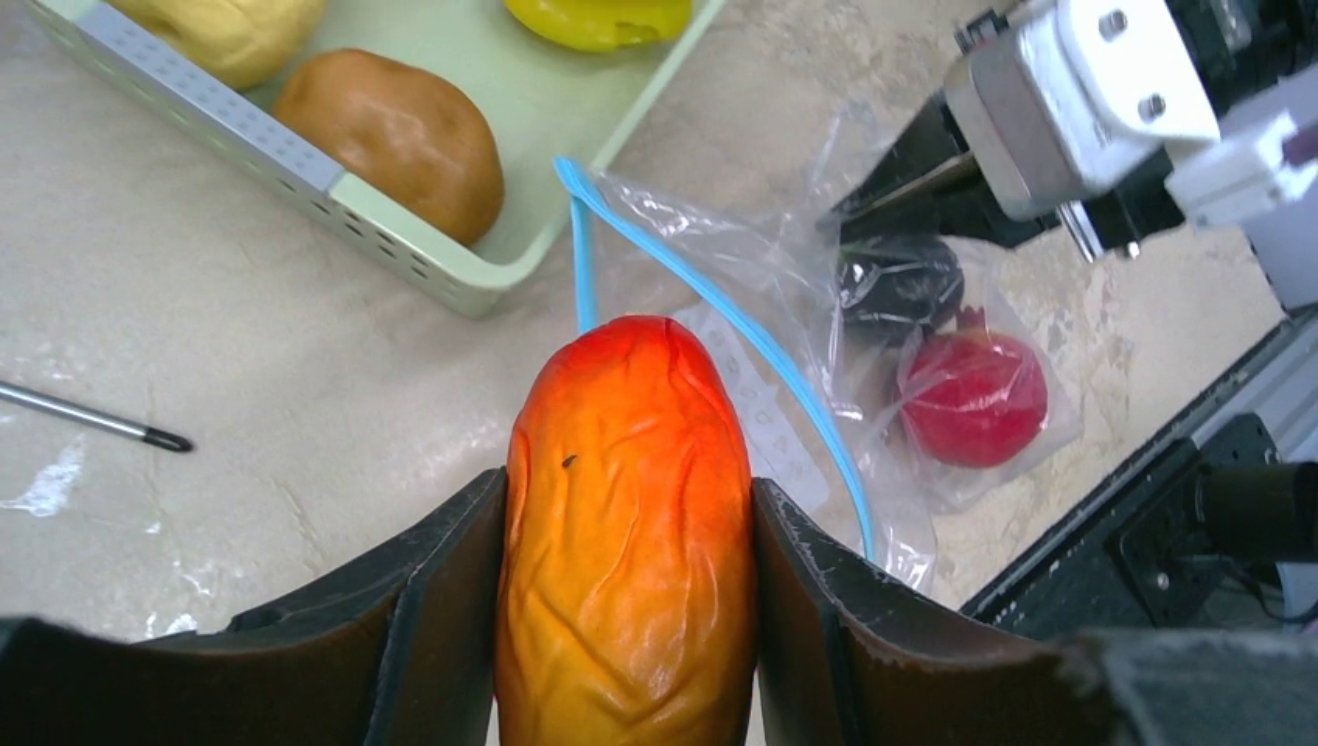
To keep a napkin apart from the red fruit at [976, 389], which side of the photo, left or right, should it be placed on?
Answer:
Left.
If the camera pans steadily, which direction, right or left, makes the red fruit at [976, 389] drop out of view soonest?
Answer:
Left.
